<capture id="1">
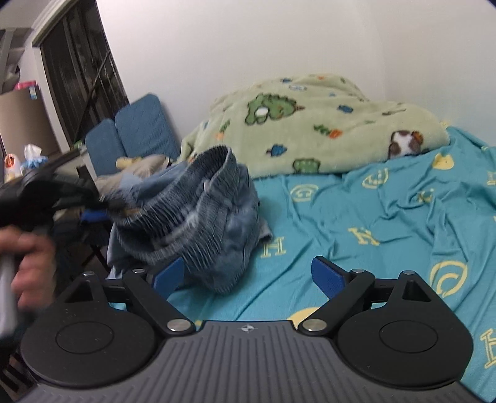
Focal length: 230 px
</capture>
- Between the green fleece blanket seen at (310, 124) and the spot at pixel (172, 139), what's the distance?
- 850 millimetres
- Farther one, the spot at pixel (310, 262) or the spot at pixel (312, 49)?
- the spot at pixel (312, 49)
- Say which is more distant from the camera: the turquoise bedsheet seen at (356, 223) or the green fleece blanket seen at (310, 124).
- the green fleece blanket
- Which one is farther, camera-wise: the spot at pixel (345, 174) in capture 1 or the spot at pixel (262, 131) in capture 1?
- the spot at pixel (262, 131) in capture 1
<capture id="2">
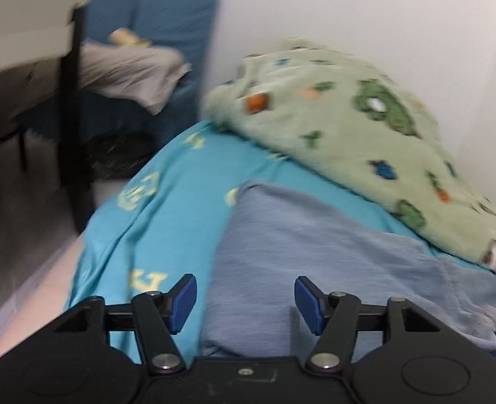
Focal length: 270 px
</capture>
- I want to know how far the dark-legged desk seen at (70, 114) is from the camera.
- 498 millimetres
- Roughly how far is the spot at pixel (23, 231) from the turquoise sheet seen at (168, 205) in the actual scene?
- 699 millimetres
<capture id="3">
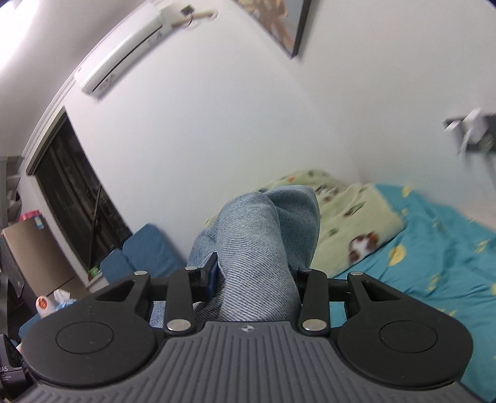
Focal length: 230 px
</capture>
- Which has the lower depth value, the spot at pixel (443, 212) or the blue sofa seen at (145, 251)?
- the spot at pixel (443, 212)
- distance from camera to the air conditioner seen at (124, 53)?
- 1093 millimetres
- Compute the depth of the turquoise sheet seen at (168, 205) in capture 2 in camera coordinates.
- 322 millimetres
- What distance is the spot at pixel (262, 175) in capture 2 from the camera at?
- 441 millimetres
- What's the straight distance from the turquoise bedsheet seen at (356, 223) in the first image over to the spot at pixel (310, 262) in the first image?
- 120 millimetres
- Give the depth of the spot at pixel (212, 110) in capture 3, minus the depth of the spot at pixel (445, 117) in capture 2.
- 346 millimetres
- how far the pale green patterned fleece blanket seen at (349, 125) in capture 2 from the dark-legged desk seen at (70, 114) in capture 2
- 609 millimetres
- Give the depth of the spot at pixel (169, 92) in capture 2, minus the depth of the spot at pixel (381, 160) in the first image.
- 213 millimetres
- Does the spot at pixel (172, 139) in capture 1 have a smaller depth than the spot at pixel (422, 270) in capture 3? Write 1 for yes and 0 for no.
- 0
